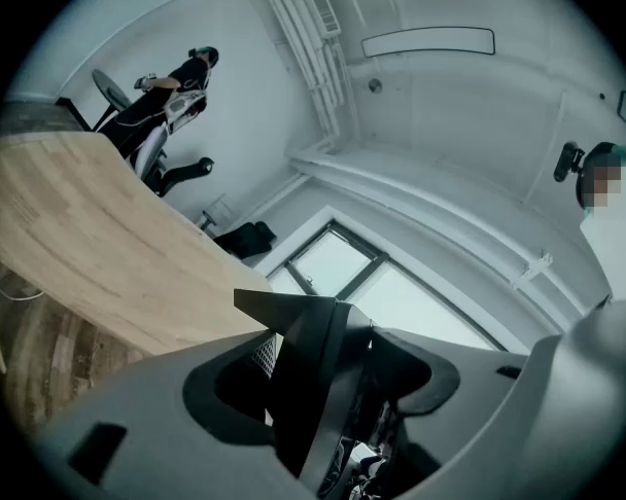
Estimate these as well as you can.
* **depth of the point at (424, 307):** 1.24 m
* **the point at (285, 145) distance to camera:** 2.29 m
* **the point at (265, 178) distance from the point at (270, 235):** 1.09 m
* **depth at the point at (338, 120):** 2.06 m
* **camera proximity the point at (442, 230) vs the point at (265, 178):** the point at (442, 230)
